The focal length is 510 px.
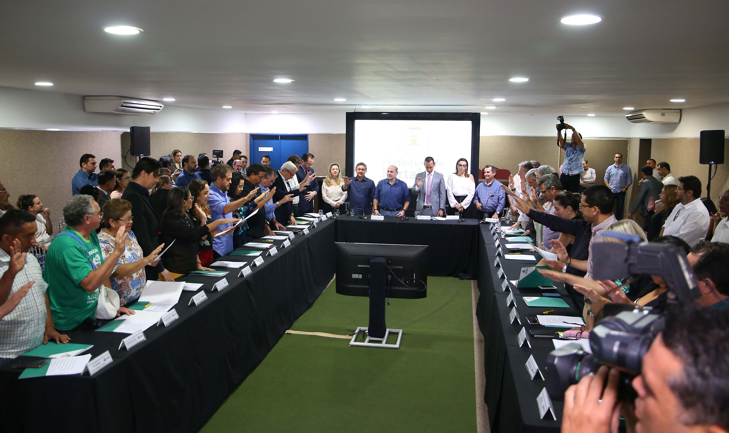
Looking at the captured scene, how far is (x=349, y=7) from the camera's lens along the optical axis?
2.27m

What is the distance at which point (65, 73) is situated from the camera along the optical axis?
4.96m

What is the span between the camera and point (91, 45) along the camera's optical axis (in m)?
3.34

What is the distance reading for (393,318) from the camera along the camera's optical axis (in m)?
4.71

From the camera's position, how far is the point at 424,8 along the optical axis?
7.47 feet

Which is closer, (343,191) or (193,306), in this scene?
(193,306)

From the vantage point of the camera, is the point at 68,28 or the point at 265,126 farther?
the point at 265,126

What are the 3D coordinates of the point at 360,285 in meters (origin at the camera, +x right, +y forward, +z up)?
(-0.03, 3.73, -0.51)

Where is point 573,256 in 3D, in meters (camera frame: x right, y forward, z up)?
(1.35, 3.27, -0.26)

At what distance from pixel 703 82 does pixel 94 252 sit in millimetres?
5613

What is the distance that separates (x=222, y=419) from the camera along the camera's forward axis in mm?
2938

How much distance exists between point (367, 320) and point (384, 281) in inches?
46.6

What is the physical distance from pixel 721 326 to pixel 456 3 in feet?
6.13

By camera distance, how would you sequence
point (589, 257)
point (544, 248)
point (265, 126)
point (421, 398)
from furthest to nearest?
point (265, 126) > point (544, 248) > point (421, 398) > point (589, 257)

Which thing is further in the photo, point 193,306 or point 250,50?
point 250,50

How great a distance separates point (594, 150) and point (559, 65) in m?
9.05

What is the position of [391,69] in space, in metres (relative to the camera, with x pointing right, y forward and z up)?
(0.23, 4.33, 1.26)

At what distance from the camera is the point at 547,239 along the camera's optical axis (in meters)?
4.14

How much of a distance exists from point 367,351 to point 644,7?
291cm

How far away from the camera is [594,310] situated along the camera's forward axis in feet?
7.84

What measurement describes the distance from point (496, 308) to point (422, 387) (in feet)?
2.62

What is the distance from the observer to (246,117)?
13.2 m

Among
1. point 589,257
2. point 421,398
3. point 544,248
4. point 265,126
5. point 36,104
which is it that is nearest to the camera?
point 589,257
